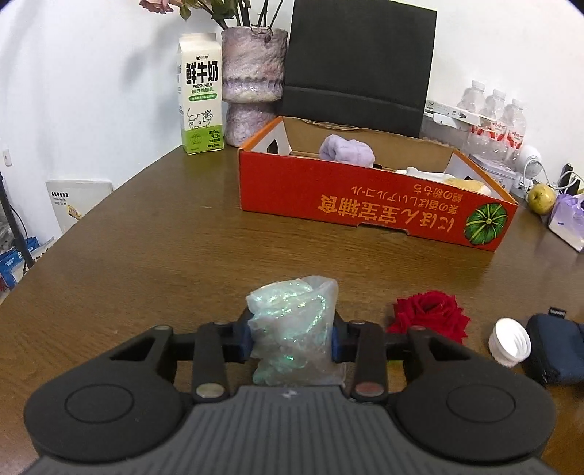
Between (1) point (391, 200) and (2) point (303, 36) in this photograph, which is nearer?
(1) point (391, 200)

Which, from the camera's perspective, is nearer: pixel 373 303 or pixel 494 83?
pixel 373 303

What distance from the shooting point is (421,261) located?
0.26m

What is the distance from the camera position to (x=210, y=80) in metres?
0.40

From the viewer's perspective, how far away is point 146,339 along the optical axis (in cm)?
8.2

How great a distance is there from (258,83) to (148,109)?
359 millimetres

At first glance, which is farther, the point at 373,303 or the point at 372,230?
the point at 372,230

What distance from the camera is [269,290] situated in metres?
0.13

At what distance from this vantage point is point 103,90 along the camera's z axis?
0.55 meters

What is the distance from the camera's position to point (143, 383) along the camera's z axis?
0.06 m

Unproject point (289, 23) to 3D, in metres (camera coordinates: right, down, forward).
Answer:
(-0.004, -0.466, 0.441)

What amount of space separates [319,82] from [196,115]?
22.5cm

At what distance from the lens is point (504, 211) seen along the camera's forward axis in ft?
0.80

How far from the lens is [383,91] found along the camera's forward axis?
1.330 ft

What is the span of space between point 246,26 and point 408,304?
0.49 metres

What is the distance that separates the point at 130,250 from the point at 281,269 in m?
0.15

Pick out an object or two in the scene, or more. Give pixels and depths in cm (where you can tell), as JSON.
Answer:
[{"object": "open orange cardboard box", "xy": [365, 205], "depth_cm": 27.4}, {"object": "white screw cap", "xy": [510, 342], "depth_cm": 15.1}, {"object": "dark blue pouch", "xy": [555, 353]}, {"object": "black paper bag", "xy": [360, 61], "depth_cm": 38.3}, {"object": "vase", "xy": [251, 84], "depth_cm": 42.1}, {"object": "milk carton", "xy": [200, 94], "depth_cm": 41.0}]

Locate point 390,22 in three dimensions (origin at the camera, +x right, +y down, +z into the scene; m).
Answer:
(0.168, -0.377, 0.328)
